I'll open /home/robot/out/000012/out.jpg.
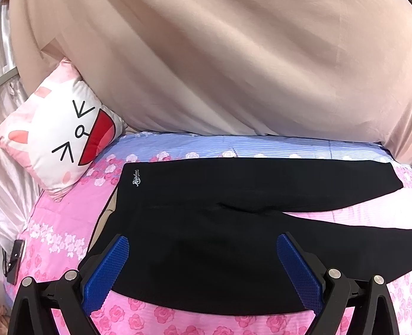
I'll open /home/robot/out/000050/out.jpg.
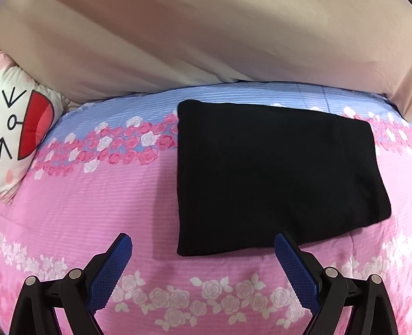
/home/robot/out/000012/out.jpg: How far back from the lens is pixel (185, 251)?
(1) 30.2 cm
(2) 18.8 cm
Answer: 1
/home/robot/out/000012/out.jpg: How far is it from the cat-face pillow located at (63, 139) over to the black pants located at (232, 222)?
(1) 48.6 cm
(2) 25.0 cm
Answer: 1
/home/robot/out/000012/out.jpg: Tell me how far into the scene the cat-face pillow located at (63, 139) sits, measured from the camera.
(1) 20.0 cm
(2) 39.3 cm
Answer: 2
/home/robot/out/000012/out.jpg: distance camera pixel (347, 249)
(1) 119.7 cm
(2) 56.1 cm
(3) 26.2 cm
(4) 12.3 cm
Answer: 3
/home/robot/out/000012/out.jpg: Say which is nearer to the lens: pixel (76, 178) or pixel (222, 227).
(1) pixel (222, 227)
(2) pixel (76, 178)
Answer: 1
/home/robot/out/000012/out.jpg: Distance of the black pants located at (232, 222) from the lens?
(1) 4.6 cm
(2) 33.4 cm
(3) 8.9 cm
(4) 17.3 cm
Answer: 2
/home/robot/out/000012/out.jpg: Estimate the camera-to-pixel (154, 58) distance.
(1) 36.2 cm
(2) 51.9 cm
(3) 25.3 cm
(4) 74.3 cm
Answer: 1
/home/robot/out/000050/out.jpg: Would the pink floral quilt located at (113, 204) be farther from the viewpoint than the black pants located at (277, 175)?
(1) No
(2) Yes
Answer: 2
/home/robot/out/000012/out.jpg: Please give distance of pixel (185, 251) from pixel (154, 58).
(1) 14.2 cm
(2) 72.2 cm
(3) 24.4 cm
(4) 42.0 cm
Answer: 4
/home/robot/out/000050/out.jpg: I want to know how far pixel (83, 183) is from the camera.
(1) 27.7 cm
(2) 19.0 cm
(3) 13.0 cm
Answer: 1
